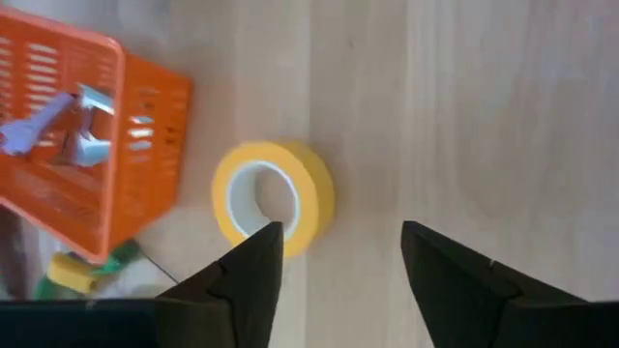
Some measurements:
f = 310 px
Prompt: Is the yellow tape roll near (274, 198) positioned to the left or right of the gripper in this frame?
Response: Left

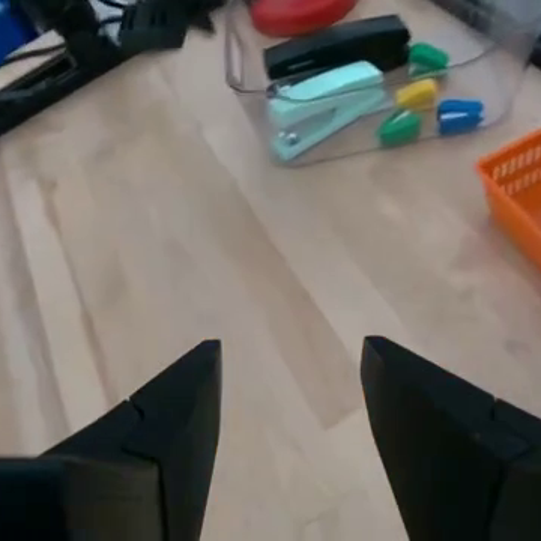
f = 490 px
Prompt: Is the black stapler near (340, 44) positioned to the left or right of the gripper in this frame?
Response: Right

